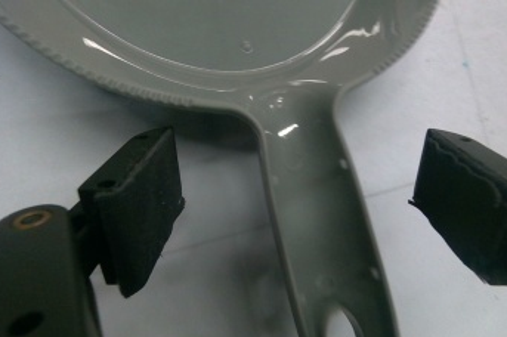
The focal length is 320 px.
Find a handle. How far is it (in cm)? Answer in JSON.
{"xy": [325, 241], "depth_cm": 8.9}
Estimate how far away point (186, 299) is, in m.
0.114
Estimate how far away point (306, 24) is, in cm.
12.7
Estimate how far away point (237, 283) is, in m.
0.119
